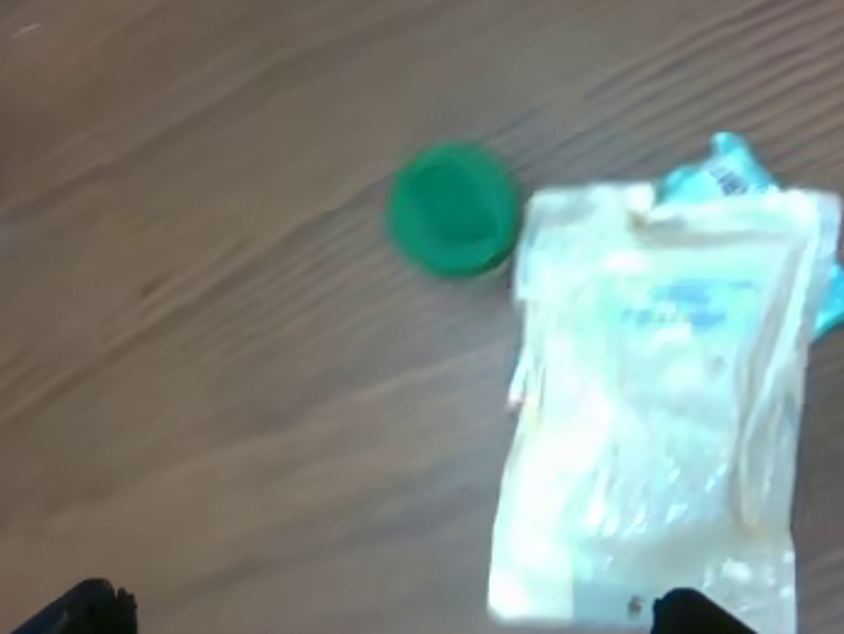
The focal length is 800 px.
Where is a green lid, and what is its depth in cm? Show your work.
Position in the image: (456, 201)
Edges: (455, 145), (455, 275)
Size in the image = 275 - 145 = 130 px
True size ≈ 6.4 cm
Depth = focal length · true size / size in the image = 800 · 6.4 / 130 = 39.4 cm
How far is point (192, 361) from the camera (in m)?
0.516
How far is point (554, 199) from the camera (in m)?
0.404
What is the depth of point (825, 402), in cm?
41.3
